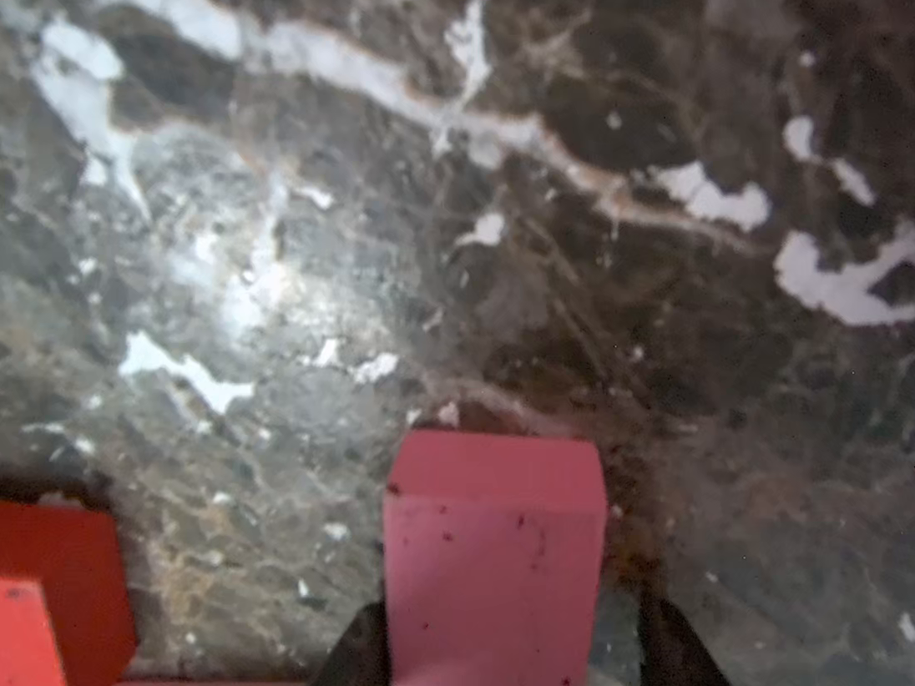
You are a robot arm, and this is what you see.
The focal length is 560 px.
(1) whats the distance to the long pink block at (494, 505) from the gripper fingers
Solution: It's 3.6cm.
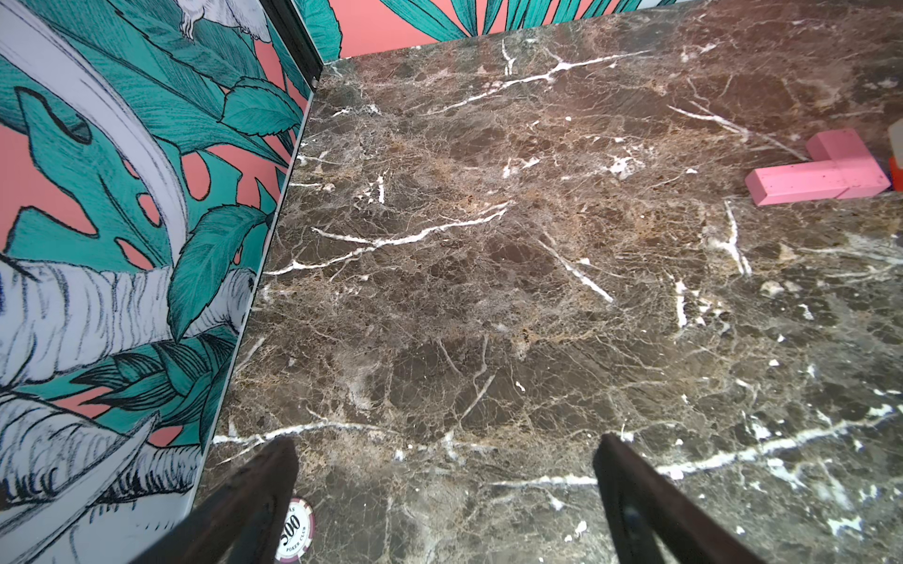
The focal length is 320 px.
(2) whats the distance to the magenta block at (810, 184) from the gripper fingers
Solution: It's 38.5cm.
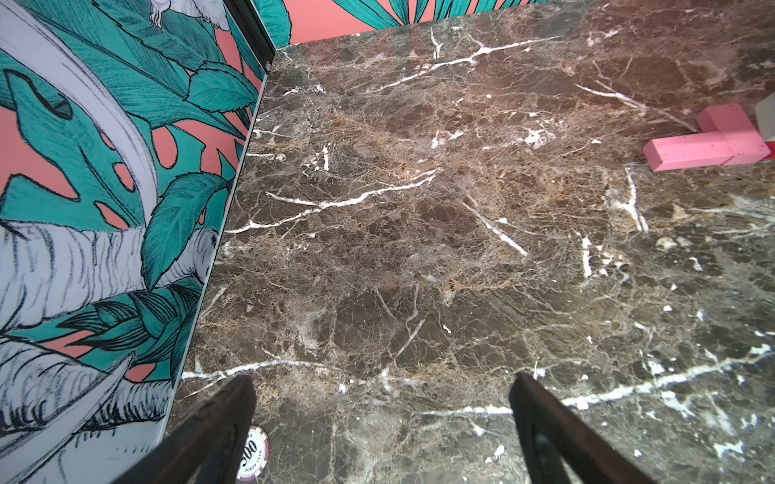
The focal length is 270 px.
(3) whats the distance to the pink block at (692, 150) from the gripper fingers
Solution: It's 38.1cm.
